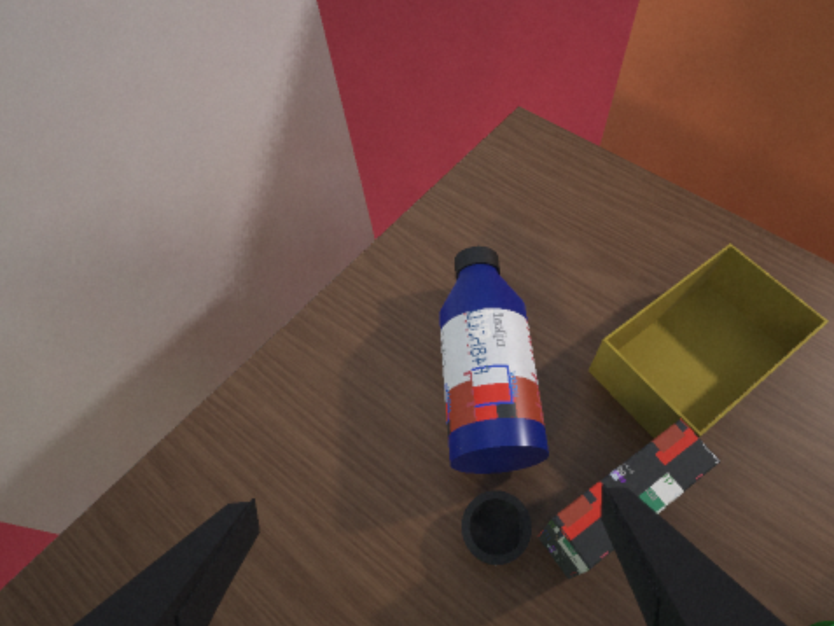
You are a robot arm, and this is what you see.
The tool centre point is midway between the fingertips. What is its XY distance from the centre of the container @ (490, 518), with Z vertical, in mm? 34
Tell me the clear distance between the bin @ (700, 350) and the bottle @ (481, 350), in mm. 40
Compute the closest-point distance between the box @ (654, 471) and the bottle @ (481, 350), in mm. 28
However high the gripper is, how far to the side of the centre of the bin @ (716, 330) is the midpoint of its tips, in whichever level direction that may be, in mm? 203
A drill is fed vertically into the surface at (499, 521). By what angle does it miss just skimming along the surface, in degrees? 90
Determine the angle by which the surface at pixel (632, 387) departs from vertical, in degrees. 0
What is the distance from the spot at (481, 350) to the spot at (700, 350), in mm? 159
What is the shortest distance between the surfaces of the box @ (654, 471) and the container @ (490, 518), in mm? 5
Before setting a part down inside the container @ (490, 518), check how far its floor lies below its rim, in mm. 13
